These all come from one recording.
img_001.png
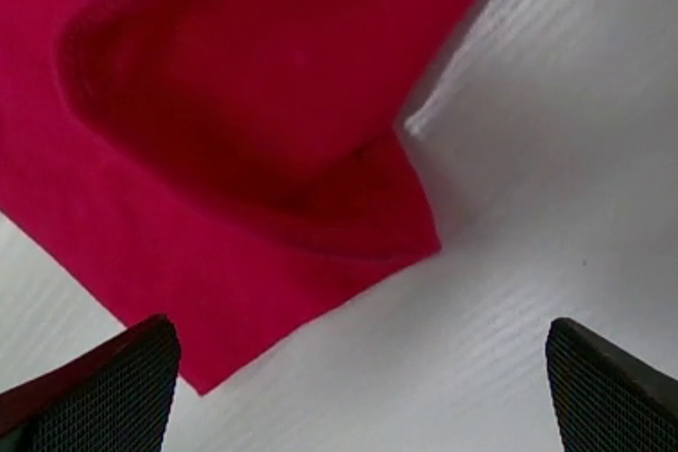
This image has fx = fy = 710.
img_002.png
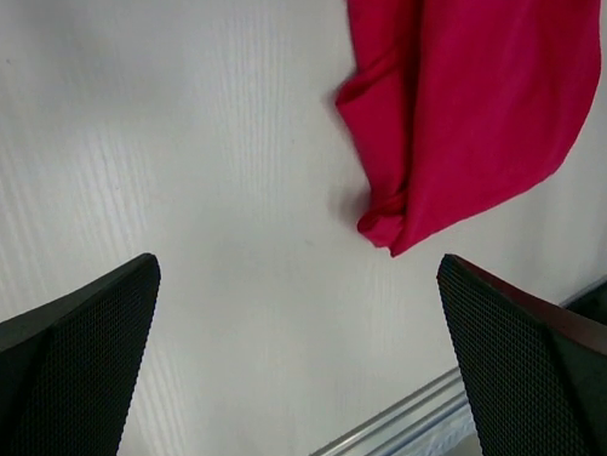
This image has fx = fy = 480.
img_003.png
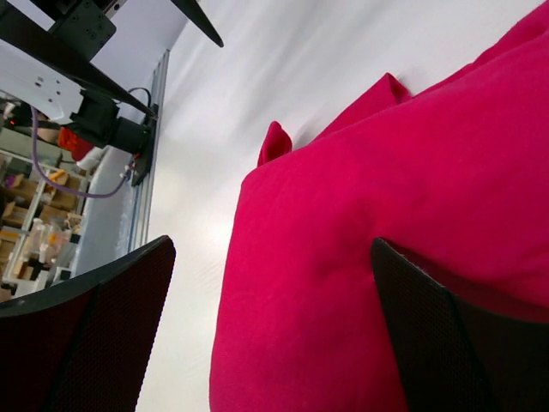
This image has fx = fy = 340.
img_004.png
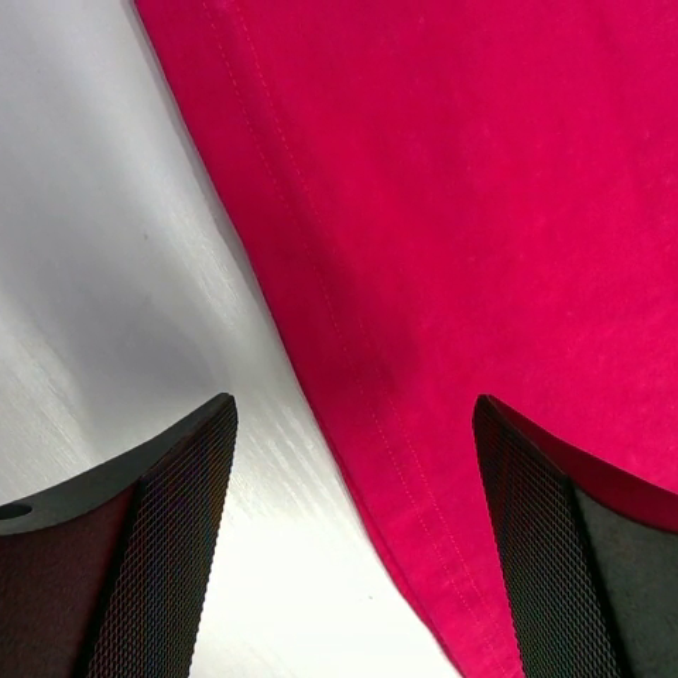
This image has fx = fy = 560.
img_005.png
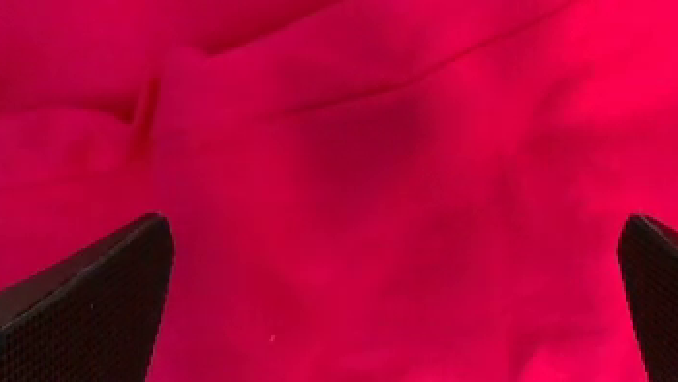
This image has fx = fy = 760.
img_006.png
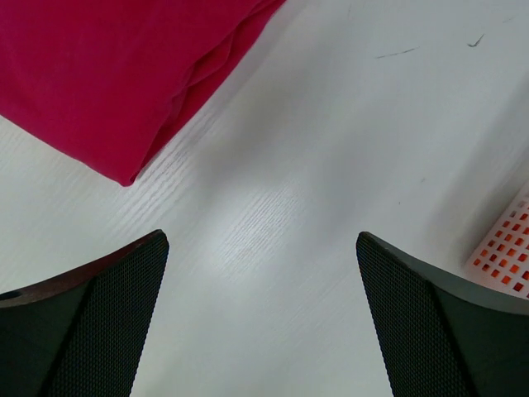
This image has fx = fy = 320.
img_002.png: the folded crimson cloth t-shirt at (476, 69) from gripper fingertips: 21.8 cm.
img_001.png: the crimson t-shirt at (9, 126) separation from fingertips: 12.9 cm.
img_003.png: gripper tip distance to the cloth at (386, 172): 6.1 cm.
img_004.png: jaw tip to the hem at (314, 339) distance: 2.4 cm.
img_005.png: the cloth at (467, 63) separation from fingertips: 4.5 cm.
